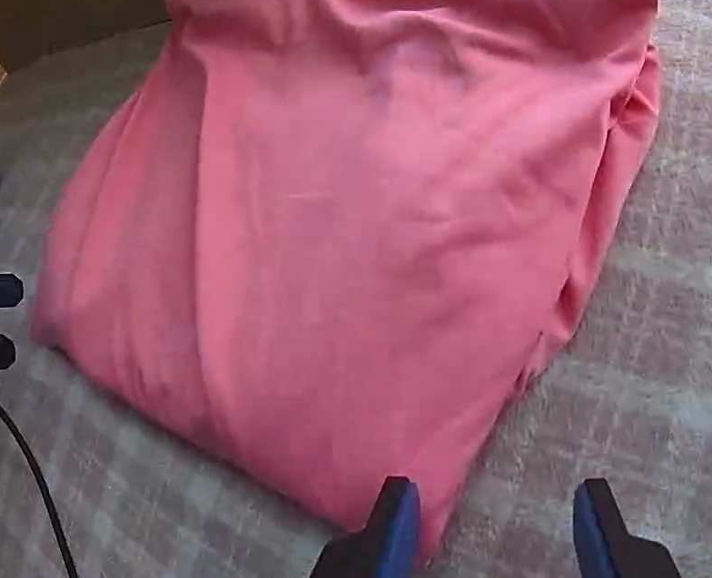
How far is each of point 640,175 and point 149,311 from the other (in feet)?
0.70

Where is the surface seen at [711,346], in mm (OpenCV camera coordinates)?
(107, 16, 145)

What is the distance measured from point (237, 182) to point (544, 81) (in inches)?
5.52

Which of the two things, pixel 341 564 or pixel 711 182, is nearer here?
pixel 341 564

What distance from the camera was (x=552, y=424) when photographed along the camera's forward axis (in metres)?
0.16

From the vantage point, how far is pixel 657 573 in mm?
79

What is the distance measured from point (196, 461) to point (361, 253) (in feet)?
0.35

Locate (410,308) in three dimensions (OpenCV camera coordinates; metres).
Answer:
(0.018, 0.007, 0.187)

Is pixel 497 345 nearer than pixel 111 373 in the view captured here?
Yes

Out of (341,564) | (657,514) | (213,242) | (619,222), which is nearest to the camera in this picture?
(341,564)

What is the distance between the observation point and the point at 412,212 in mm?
196

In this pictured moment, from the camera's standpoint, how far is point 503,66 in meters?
0.22

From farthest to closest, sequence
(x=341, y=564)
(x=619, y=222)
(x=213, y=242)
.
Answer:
(x=213, y=242) → (x=619, y=222) → (x=341, y=564)

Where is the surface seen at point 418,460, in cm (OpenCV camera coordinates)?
(1.8, 5.3, 16.7)

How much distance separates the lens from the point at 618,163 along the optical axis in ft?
0.60

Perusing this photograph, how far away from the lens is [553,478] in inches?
5.92

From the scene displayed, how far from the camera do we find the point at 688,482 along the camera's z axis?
0.430ft

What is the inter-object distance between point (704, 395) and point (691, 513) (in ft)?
0.12

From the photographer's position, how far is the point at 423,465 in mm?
166

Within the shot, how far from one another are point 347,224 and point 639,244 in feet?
0.35

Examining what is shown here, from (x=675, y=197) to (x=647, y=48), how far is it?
0.07 m

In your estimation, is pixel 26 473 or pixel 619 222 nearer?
pixel 619 222

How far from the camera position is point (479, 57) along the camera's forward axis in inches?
8.69
